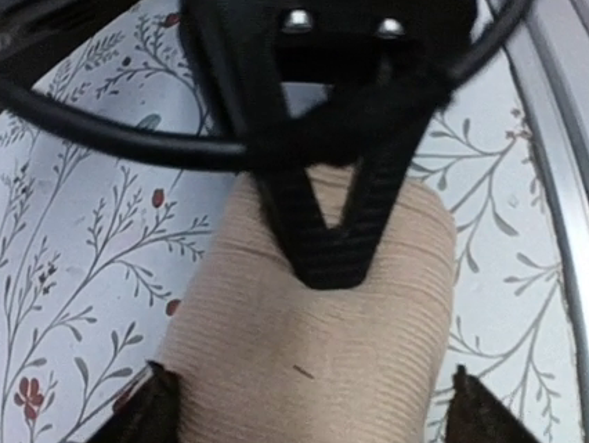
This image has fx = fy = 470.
Next target the tan knit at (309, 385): what gripper-frame move gets the fingertips there?
left: 1 mm / up: 11 mm / back: 5 mm
